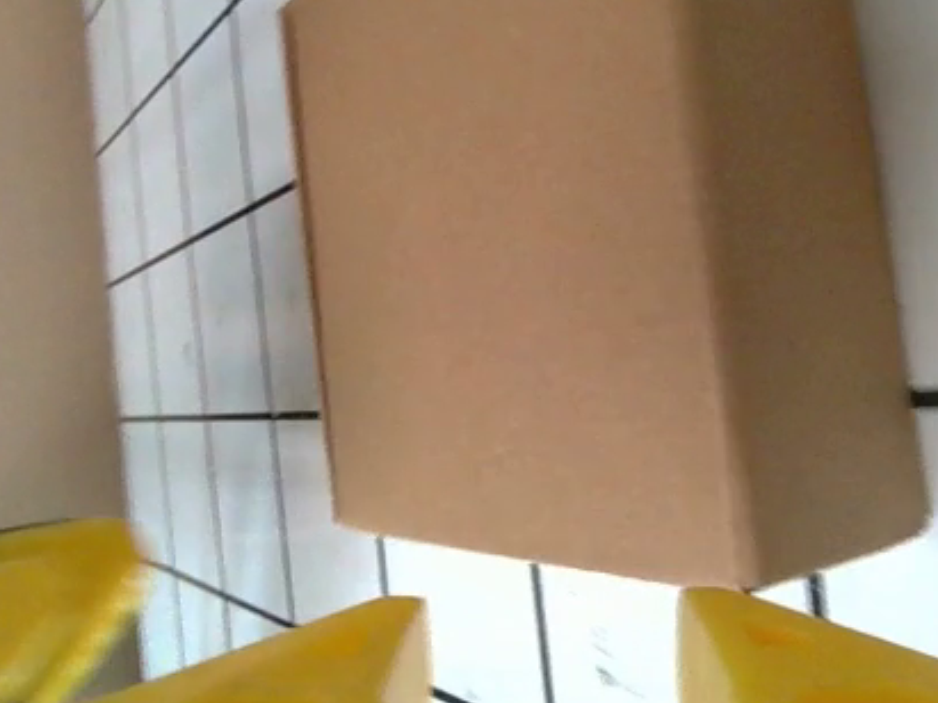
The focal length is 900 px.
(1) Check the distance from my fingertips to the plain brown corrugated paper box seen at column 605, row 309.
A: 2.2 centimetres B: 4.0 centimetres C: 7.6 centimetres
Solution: C: 7.6 centimetres
